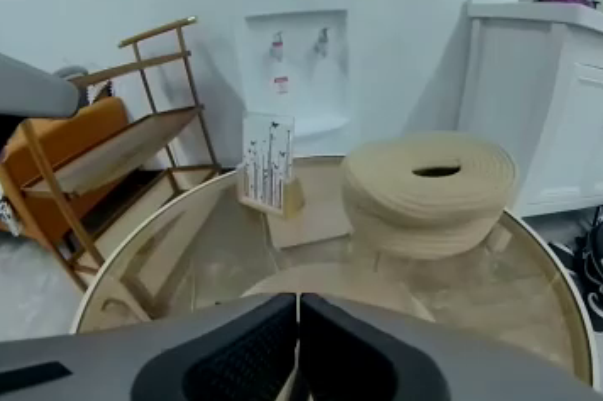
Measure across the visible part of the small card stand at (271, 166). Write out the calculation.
Physical size ≈ 14.4 cm
Edge pixels: (271, 115), (271, 214)
Size in pixels = 214 - 115 = 99 px
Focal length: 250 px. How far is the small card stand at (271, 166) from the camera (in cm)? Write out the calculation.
Distance = focal length * physical size / size in pixels = 250 * 14.4 / 99 = 36.4 cm
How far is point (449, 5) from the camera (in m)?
0.779
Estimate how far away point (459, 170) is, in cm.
28.1
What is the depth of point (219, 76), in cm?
102.3
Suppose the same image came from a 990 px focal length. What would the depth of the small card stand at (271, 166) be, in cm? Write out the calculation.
Distance = focal length * physical size / size in pixels = 990 * 14.4 / 99 = 144.0 cm
